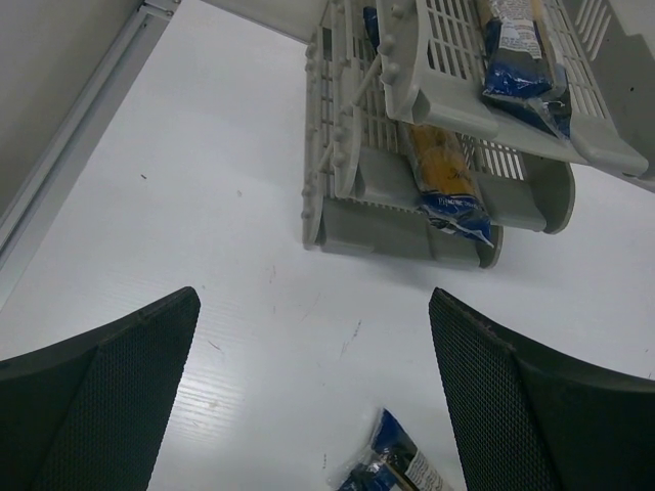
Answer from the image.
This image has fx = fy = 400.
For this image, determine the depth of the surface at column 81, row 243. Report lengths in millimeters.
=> 377 mm
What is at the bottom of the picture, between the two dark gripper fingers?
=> A blue and clear plastic packet
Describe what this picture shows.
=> A gripper with two dark fingers is above a scuffed white surface, with a tiered grey plastic rack holding blue and clear packets and another packet lying near the fingers.
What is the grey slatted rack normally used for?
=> Holding or storing items
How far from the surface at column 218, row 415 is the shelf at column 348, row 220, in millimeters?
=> 248 mm
